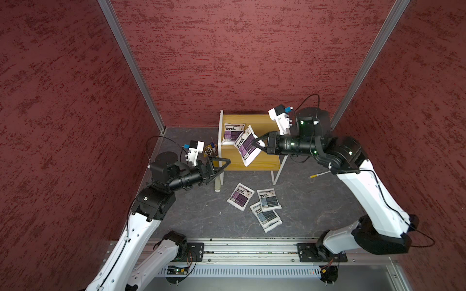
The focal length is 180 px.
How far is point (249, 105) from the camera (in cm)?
113.3
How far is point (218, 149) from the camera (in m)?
0.706
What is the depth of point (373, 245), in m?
0.437
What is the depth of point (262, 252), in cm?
77.1
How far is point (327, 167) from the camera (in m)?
0.400
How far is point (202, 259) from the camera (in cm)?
73.4
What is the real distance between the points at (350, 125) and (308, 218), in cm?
62.1
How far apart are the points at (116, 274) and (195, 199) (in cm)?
53.2
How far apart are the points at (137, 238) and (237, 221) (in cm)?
51.2
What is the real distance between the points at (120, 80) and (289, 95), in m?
0.894
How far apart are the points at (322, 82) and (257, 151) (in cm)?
72.7
